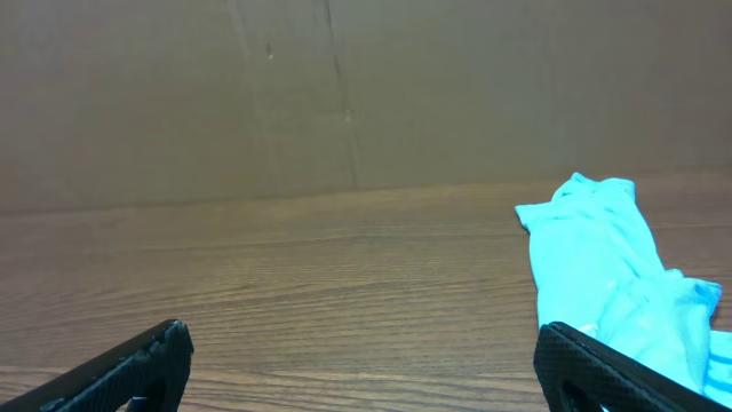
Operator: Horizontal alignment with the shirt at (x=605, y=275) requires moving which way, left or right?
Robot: right
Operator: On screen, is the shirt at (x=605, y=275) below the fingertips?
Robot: no
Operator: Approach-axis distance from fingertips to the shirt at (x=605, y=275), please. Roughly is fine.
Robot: 231 millimetres
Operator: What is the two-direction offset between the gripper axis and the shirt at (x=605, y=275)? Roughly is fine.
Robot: right: 238 millimetres, down: 143 millimetres
